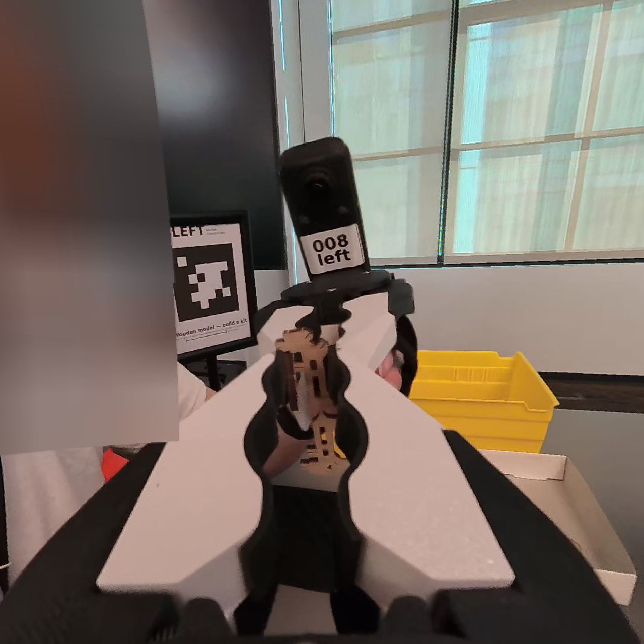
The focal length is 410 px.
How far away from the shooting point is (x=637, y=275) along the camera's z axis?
2542mm

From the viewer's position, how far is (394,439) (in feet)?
0.293

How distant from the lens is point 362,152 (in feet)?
9.384

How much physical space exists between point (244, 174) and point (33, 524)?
133.8cm

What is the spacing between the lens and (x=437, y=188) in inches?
109.79

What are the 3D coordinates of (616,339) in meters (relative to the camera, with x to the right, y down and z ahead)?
(1.847, 0.150, 2.614)

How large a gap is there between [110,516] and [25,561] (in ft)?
1.089

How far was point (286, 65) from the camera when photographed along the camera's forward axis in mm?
2587

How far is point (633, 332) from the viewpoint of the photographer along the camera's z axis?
258.7cm

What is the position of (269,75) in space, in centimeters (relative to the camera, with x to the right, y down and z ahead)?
(-16.6, -73.4, 139.7)

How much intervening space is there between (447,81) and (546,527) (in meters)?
3.035

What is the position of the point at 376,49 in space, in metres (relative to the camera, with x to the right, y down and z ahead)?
(0.315, -1.567, 2.729)

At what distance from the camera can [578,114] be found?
2.552 meters

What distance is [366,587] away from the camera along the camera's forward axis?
6.9 cm

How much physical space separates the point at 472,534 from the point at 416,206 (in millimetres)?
2931

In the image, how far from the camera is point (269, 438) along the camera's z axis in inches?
4.15
